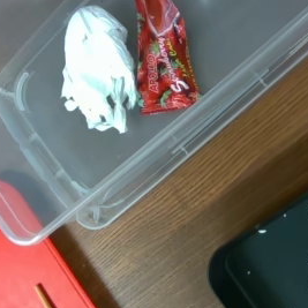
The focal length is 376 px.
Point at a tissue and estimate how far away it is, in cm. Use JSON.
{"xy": [97, 72], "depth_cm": 32.1}
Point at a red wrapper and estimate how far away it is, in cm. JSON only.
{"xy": [160, 43], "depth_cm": 31.3}
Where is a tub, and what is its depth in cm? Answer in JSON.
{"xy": [0, 181], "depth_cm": 28.6}
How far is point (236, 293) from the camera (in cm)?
31.1
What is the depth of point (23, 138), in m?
0.370
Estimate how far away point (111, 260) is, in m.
0.348
